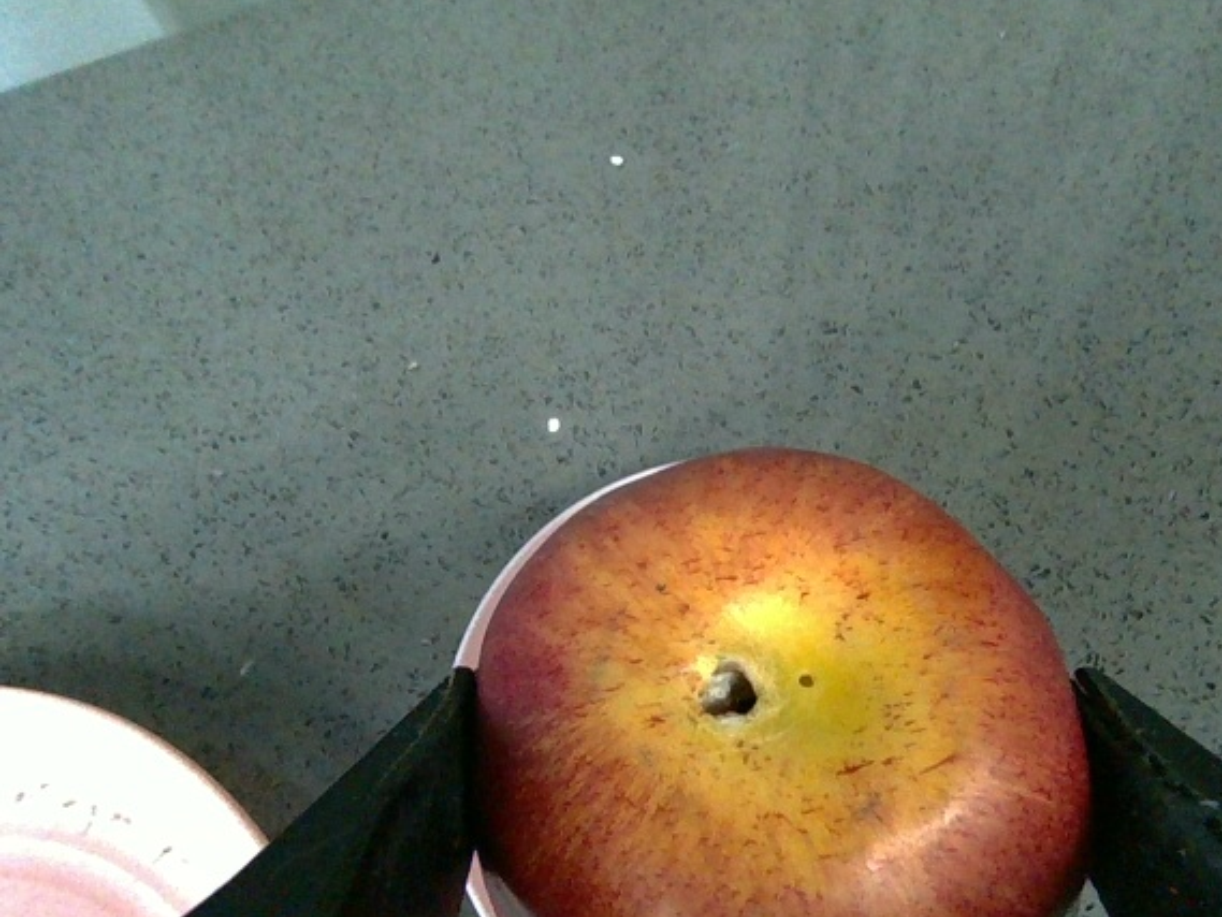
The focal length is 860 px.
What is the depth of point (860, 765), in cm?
7.9
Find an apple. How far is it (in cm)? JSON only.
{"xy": [784, 761], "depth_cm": 8.0}
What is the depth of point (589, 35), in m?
0.351
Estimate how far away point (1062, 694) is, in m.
0.088
